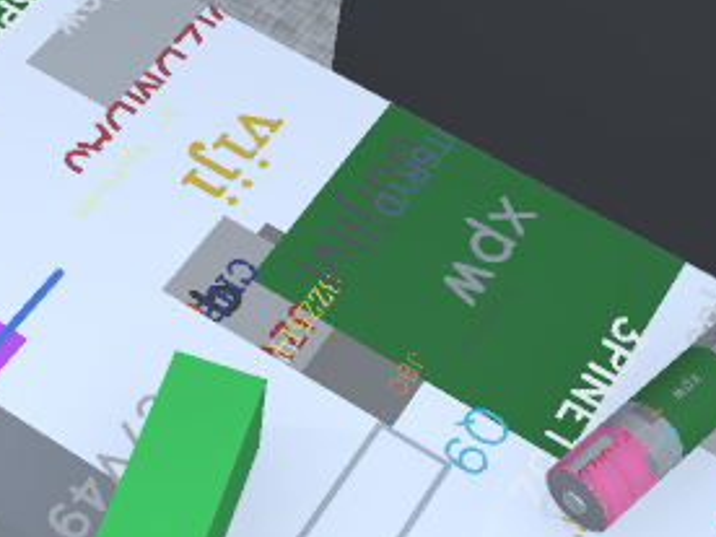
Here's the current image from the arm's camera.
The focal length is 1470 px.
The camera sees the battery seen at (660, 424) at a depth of 38.0cm.
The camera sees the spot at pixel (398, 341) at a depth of 40.9cm.
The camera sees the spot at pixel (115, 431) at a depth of 38.4cm.
